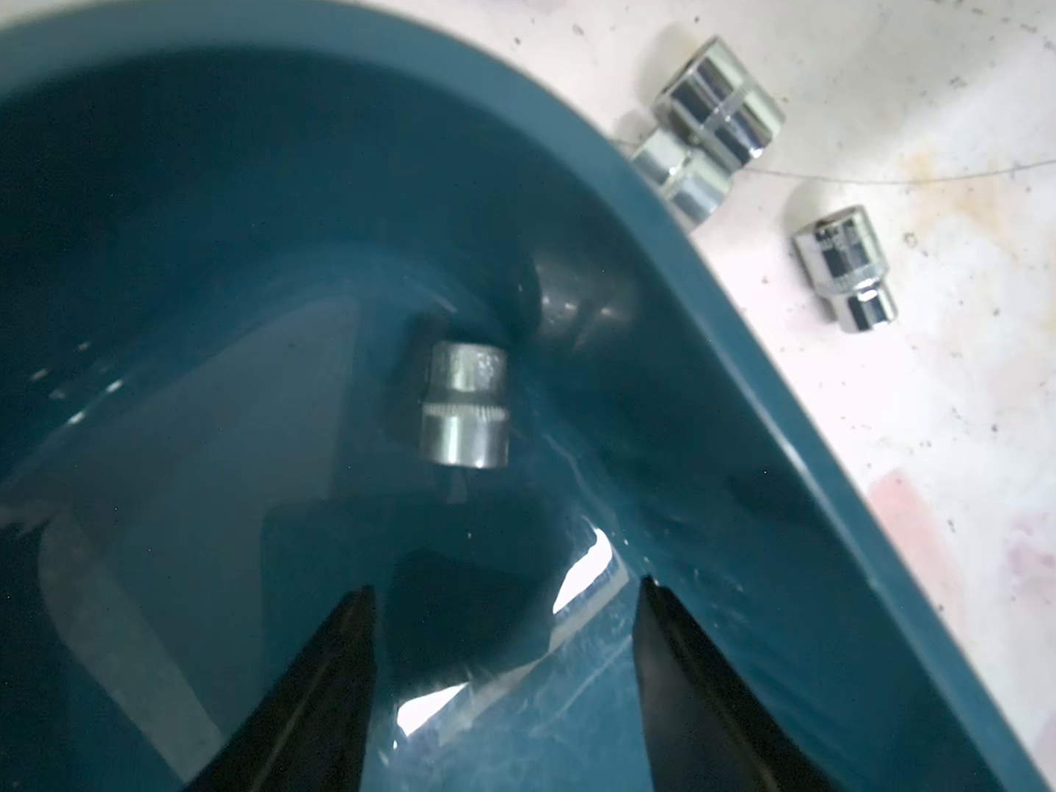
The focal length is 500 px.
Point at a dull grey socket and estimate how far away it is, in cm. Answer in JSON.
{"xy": [461, 414], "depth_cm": 10.1}
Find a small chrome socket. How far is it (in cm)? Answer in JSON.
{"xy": [837, 246], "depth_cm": 12.7}
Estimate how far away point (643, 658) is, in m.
0.09
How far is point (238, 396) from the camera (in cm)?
10.2
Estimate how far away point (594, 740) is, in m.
0.12
